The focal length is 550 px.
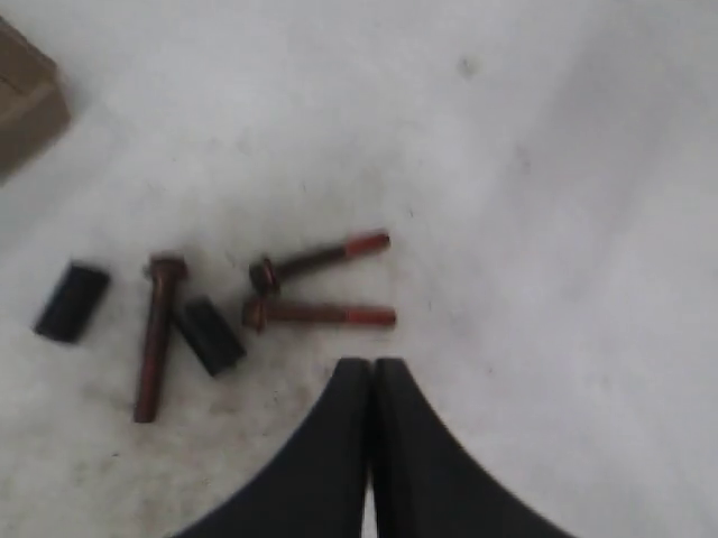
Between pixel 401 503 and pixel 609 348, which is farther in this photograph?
pixel 609 348

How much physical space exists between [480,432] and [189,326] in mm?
140

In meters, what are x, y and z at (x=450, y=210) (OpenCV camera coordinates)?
(0.046, -0.018, 0.284)

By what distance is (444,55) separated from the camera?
309 millimetres

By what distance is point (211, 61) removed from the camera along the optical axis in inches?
10.73

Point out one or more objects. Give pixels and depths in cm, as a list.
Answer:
- bolts [320, 315]: 24.5 cm

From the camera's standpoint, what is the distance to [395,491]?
75 millimetres

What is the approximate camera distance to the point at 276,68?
28.0 cm

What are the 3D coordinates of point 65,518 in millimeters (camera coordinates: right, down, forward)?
(-109, 101, 207)

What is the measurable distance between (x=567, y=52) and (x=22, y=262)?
0.305 meters

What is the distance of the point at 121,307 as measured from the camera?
0.231 m

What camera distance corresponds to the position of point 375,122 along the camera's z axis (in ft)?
0.939

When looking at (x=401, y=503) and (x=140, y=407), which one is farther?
(x=140, y=407)

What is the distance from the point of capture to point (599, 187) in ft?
1.021

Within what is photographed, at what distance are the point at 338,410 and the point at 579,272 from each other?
9.24 inches

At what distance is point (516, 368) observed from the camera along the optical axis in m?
0.271

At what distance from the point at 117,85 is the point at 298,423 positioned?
173mm
